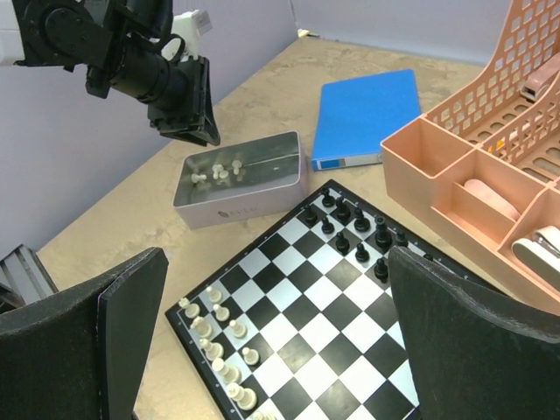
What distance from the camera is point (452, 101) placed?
462 millimetres

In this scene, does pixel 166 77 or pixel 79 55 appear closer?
pixel 79 55

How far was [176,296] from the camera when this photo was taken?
1.634ft

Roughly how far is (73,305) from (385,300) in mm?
353

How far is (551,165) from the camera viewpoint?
453mm

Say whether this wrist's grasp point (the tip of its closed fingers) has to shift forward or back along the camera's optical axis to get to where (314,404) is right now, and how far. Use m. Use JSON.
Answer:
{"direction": "forward", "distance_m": 0.200}

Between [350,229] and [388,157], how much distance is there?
0.097 metres

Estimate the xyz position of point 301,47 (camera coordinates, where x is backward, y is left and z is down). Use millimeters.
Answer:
(-833, -47, -354)

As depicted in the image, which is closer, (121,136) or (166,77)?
(166,77)

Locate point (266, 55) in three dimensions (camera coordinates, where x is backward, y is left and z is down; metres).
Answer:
(-0.856, 0.031, -0.346)

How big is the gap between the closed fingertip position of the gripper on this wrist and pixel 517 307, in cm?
8.5

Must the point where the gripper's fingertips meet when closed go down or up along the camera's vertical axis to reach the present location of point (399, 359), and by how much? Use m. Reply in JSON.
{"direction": "down", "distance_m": 0.122}

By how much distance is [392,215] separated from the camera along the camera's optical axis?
47.8 cm

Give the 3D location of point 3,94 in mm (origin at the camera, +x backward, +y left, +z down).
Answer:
(-563, 412, -171)

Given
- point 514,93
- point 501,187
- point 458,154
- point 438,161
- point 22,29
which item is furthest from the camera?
point 514,93

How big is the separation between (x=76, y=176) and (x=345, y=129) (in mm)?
480

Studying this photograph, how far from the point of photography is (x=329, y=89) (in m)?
0.682

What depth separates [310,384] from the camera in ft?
1.189

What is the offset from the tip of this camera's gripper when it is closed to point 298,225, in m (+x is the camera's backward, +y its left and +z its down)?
(-0.343, -0.026, 0.002)

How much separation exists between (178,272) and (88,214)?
261 mm

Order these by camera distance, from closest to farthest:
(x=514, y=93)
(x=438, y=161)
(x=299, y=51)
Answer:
(x=438, y=161) < (x=514, y=93) < (x=299, y=51)

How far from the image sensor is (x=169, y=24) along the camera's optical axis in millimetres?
412

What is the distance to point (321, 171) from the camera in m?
0.567

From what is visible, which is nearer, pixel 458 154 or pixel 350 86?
pixel 458 154

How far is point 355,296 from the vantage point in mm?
406

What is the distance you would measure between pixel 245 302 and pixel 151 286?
322 millimetres

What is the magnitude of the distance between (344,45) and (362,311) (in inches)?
23.43
